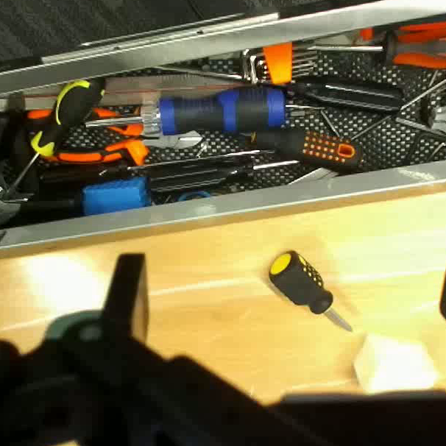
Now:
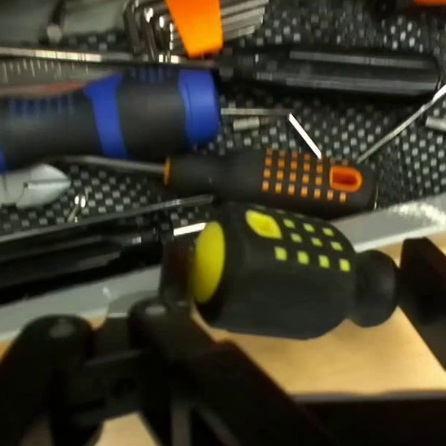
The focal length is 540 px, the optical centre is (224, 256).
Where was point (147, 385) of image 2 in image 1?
on the gripper
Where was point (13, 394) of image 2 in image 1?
on the gripper
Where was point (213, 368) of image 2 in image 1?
on the gripper
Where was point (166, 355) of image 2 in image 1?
on the gripper
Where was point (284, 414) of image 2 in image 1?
on the gripper
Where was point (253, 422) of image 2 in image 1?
on the gripper
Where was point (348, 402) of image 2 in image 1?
on the gripper
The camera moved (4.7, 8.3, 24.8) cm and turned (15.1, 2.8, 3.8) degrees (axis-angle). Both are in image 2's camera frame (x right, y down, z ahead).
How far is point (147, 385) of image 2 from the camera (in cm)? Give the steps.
In image 1: it moves with the camera, so can't triangulate
Depth: about 11.6 cm
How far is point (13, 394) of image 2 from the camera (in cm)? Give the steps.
In image 1: it moves with the camera, so can't triangulate
Depth: about 9.4 cm
